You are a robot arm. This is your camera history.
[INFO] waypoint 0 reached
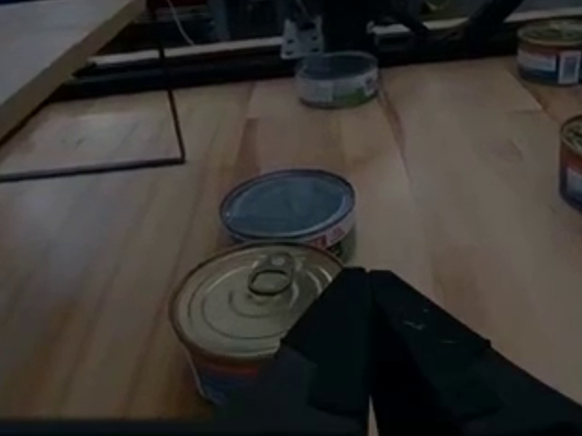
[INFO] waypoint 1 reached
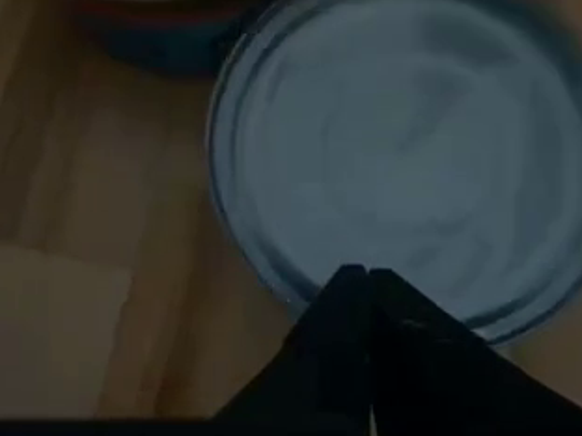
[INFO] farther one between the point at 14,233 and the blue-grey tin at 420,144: the point at 14,233
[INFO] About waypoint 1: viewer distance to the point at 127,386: 5.8 in
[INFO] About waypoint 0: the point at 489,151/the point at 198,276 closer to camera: the point at 198,276
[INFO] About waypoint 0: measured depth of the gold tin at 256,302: 11.3 in
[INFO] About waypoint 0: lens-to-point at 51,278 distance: 15.7 in
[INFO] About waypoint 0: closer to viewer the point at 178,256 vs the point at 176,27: the point at 178,256
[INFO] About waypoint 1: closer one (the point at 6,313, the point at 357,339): the point at 357,339
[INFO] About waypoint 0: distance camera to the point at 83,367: 12.8 in
